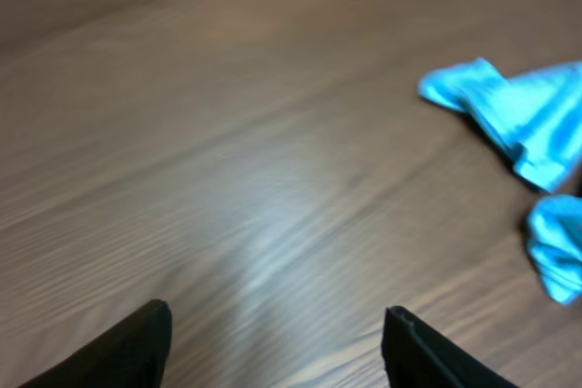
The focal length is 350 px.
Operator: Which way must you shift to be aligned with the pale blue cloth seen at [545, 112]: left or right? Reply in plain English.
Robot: Relative to the gripper, the pale blue cloth seen at [545, 112] is on the right.
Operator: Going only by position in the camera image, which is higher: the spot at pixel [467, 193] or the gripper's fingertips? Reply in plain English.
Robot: The spot at pixel [467, 193] is higher in the camera image.
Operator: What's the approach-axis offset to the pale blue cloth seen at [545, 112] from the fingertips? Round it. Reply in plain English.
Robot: In the gripper's forward direction, the gap from the tips to the pale blue cloth seen at [545, 112] measures 29 cm.
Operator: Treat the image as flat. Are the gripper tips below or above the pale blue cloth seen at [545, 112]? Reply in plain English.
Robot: In the image, the gripper tips are below the pale blue cloth seen at [545, 112].
